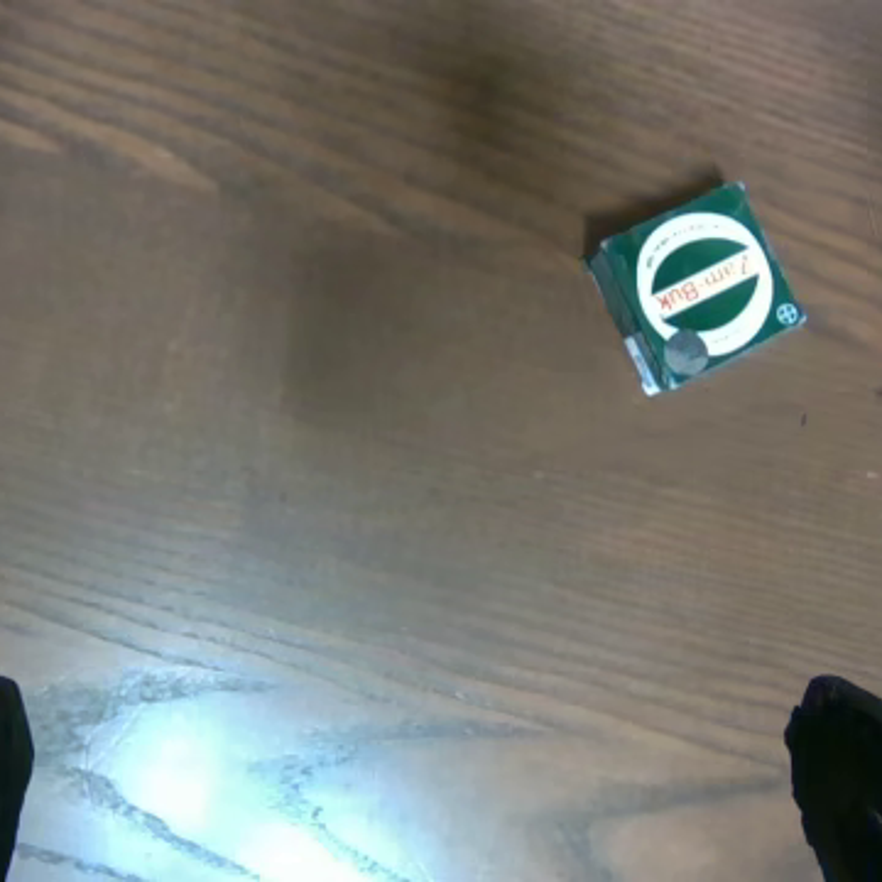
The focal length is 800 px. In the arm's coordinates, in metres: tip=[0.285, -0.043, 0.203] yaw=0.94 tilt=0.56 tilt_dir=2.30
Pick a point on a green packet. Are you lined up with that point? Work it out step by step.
Green packet: at (699, 297)
Spot straight below the gripper: (326, 580)
Offset right in the picture ≈ 0.139 m
Offset up in the picture ≈ 0.110 m
Picture right, in the arm's axes = (cos(yaw), sin(yaw)) = (cos(0.94), sin(0.94)) = (0.590, 0.808)
Picture up, in the arm's axes = (-sin(yaw), cos(yaw)) = (-0.808, 0.590)
Move = offset right × picture right + offset up × picture up = 0.139 × (0.590, 0.808) + 0.110 × (-0.808, 0.590) = (-0.007, 0.177) m
Goal = tip + move = (0.285, -0.043) + (-0.007, 0.177) = (0.278, 0.134) m
Length of the move = √((-0.007)² + 0.177²) = 0.177 m
Lined up (within 0.02 m)? 0.177 ≥ 0.02, so no
